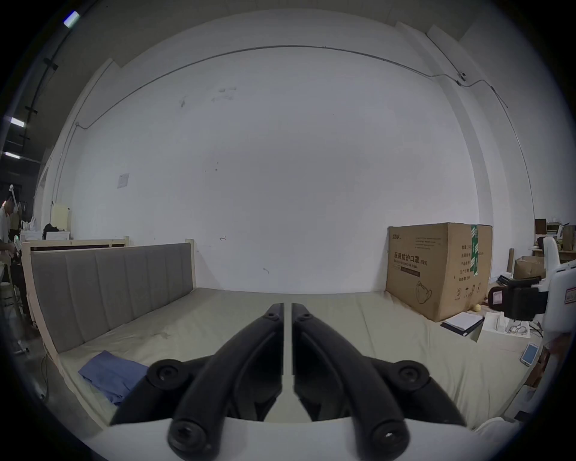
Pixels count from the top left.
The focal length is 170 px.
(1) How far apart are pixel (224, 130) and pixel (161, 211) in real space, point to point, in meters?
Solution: 0.90 m
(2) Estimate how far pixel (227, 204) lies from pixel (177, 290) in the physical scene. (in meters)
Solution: 0.71 m
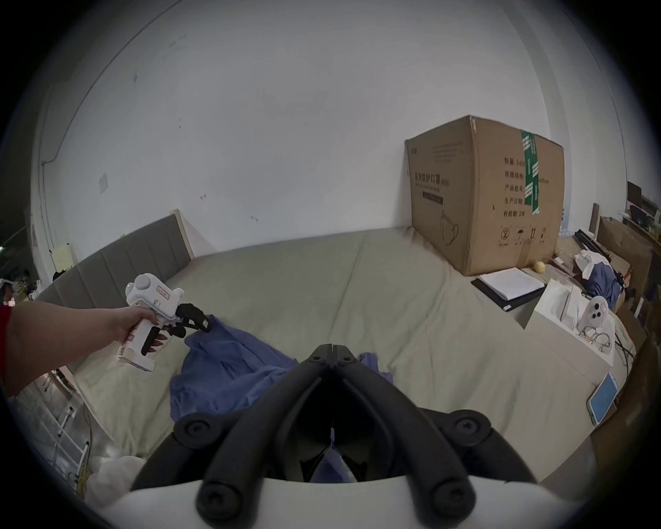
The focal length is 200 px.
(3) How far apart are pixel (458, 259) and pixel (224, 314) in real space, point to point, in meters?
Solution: 0.79 m
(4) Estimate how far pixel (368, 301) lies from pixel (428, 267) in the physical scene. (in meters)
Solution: 0.27 m
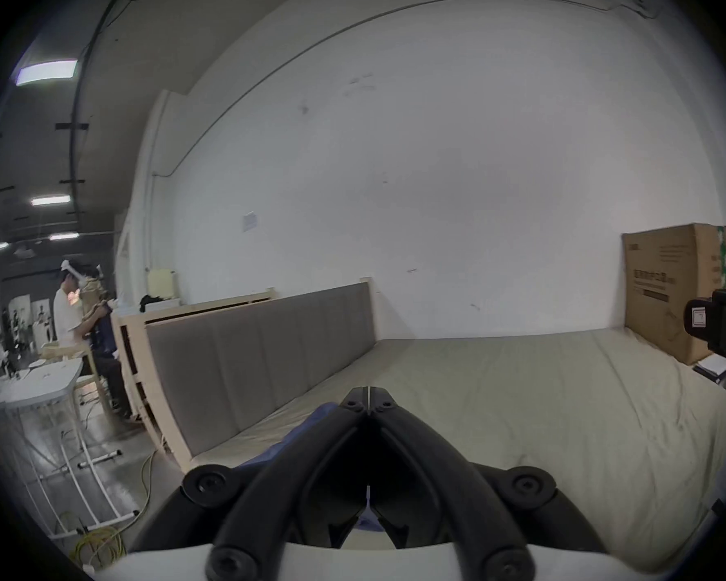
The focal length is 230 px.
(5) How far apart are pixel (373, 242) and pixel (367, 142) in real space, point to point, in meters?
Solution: 0.67 m
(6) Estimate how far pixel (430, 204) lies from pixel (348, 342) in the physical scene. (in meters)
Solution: 0.85 m
